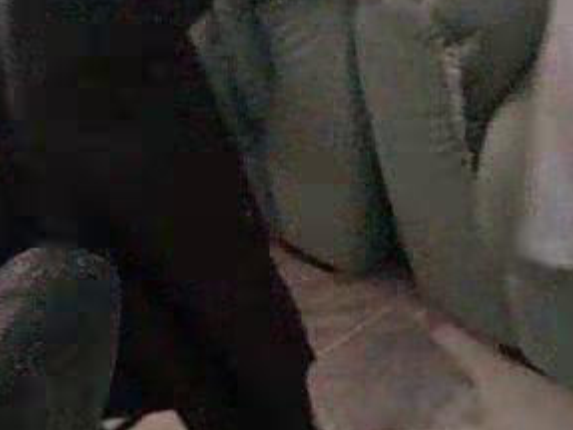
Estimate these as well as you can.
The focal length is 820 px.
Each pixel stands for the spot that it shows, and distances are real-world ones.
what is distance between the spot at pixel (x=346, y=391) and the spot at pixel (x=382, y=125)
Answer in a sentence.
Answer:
distance from the spot at pixel (x=346, y=391) to the spot at pixel (x=382, y=125) is roughly 31.7 centimetres
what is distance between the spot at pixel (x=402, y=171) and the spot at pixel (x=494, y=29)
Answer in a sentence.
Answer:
distance from the spot at pixel (x=402, y=171) to the spot at pixel (x=494, y=29) is roughly 23.2 centimetres
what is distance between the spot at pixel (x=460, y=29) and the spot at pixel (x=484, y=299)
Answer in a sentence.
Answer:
distance from the spot at pixel (x=460, y=29) to the spot at pixel (x=484, y=299) is roughly 32.5 centimetres
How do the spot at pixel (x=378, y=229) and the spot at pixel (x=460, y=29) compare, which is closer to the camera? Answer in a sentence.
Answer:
Of the spot at pixel (x=378, y=229) and the spot at pixel (x=460, y=29), nearest the camera position is the spot at pixel (x=460, y=29).
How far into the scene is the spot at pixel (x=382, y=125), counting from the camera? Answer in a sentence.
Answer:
Along the camera's viewing axis, the spot at pixel (x=382, y=125) is 86.5 centimetres out.
